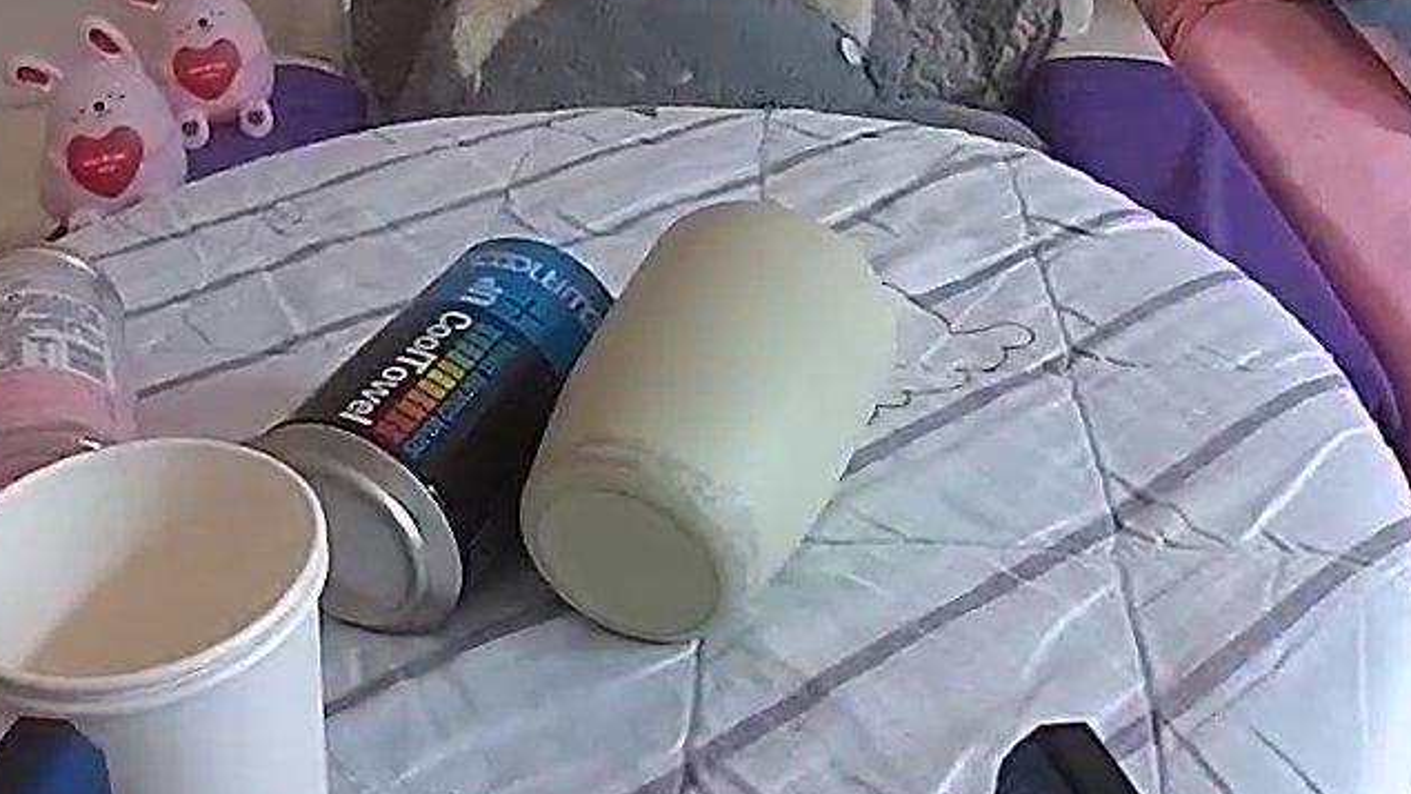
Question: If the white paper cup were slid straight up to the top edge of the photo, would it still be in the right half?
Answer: no

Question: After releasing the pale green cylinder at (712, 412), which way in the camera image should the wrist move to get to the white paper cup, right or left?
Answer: left

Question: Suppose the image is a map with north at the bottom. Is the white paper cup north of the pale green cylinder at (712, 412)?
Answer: yes

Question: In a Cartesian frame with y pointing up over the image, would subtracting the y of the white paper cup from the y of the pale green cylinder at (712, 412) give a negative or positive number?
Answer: positive

